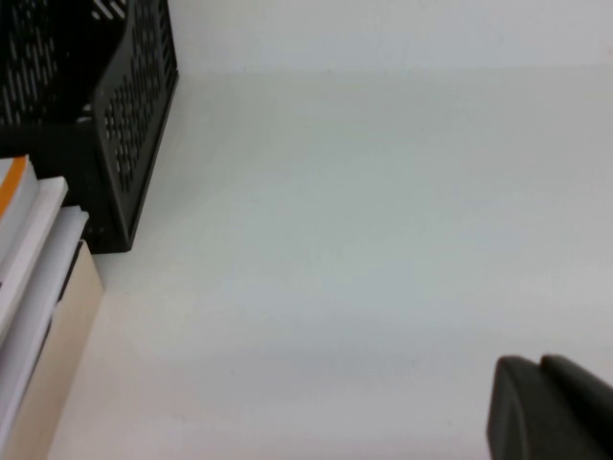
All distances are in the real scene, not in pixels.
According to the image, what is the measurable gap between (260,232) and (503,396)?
29.3 centimetres

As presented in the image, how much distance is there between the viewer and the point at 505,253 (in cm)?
37.6

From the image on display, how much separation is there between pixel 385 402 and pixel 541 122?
1.044 feet

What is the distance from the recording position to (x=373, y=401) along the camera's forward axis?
294 millimetres

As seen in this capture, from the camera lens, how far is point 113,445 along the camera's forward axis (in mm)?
277

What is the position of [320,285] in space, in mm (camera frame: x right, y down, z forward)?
(10, 26, 355)

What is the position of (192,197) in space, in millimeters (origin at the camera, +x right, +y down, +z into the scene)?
(-81, -33, 423)

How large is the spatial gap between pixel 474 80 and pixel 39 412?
1.529 feet

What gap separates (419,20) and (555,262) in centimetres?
29.2

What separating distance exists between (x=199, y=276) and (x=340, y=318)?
0.093 meters

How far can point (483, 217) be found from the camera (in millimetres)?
403

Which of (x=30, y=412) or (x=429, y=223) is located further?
(x=429, y=223)

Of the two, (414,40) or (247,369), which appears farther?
(414,40)

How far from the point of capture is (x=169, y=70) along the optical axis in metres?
0.530

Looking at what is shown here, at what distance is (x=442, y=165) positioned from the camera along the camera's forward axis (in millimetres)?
451

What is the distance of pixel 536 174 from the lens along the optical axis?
440 millimetres

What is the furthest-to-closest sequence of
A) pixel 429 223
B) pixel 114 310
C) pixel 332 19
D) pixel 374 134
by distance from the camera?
1. pixel 332 19
2. pixel 374 134
3. pixel 429 223
4. pixel 114 310

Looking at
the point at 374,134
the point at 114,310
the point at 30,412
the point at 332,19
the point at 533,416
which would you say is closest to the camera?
the point at 533,416

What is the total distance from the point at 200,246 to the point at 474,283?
0.576 feet

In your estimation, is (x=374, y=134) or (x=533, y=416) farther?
(x=374, y=134)

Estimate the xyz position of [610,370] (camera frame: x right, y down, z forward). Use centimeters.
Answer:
(16.1, 6.7, 30.7)

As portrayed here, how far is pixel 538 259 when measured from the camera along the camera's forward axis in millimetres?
371

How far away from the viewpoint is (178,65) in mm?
571
